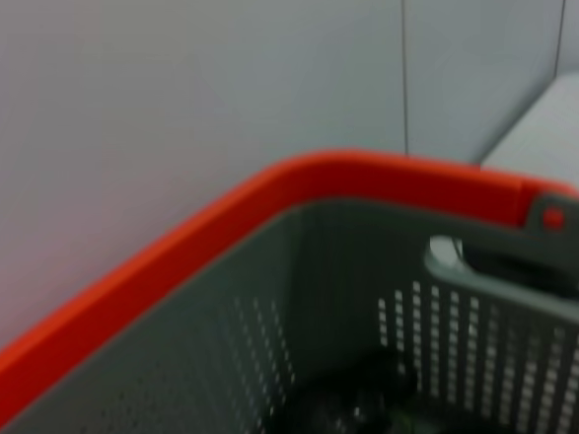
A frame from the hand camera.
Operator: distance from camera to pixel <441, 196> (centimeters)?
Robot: about 27.5 cm
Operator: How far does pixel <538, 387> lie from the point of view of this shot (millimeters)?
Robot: about 306 mm
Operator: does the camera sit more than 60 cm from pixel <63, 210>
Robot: no
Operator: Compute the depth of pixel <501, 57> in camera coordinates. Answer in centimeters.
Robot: about 59.2 cm
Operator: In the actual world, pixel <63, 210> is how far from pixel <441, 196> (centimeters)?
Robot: about 16.6 cm
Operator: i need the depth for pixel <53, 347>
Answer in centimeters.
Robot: about 22.5 cm
